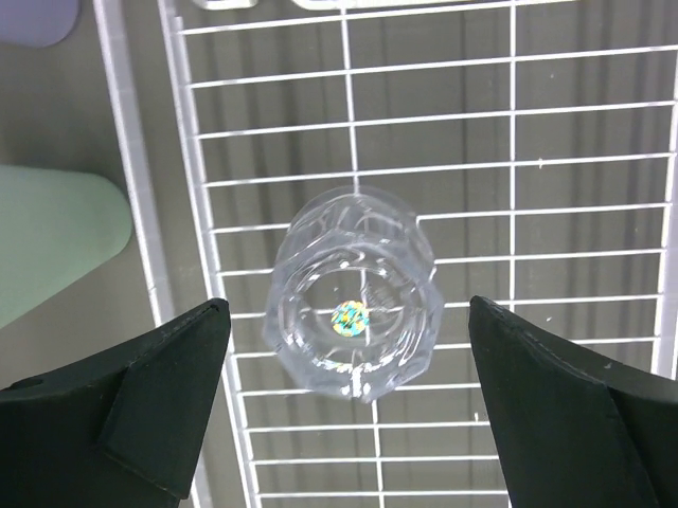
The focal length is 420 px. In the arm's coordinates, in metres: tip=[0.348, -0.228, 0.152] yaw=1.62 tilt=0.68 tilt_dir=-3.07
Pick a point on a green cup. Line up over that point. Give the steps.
Green cup: pixel (65, 219)
Going straight down, the gripper lands at: (347, 307)
Error right in the image ~ -0.146 m
Error up in the image ~ 0.027 m
Image right, in the arm's axes = (cos(yaw), sin(yaw)) = (cos(1.62), sin(1.62)) = (-0.049, 0.999)
Image up, in the arm's axes = (-sin(yaw), cos(yaw)) = (-0.999, -0.049)
Move = error right * image right + error up * image up = -0.146 * (-0.049, 0.999) + 0.027 * (-0.999, -0.049) = (-0.020, -0.147) m
New position = tip + move = (0.348, -0.228) + (-0.020, -0.147) = (0.328, -0.375) m
Distance to move = sqrt((-0.020)**2 + (-0.147)**2) = 0.148 m
Lined up to begin with (within 0.02 m)? 0.148 >= 0.02, so no
